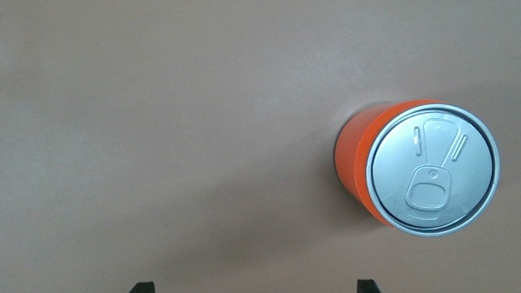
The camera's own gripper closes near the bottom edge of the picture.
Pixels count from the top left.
The Euclidean distance from the gripper fingertips to the grey pull-tab lid is 33 centimetres.
